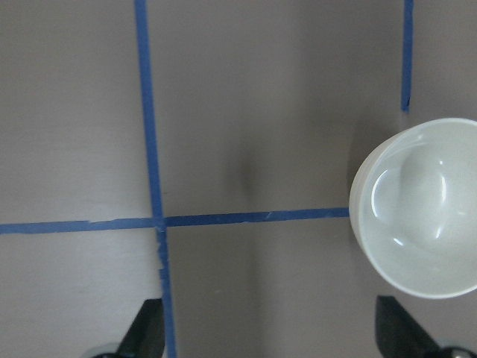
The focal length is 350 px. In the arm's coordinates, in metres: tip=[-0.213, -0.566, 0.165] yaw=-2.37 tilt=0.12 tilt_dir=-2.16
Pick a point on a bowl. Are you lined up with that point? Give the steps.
Bowl: at (413, 195)
Going straight down, the gripper lands at: (233, 224)
Gap right in the picture ≈ 0.181 m
Gap up in the picture ≈ 0.022 m
Picture right, in the arm's axes = (cos(yaw), sin(yaw)) = (cos(-2.37), sin(-2.37)) = (-0.717, -0.697)
Picture up, in the arm's axes = (-sin(yaw), cos(yaw)) = (0.697, -0.717)
Move = gap right × picture right + gap up × picture up = 0.181 × (-0.717, -0.697) + 0.022 × (0.697, -0.717) = (-0.114, -0.142) m
New position = tip + move = (-0.213, -0.566) + (-0.114, -0.142) = (-0.327, -0.708) m
Distance to move = √((-0.114)² + (-0.142)²) = 0.182 m
Lined up (within 0.02 m)? 0.182 ≥ 0.02, so no
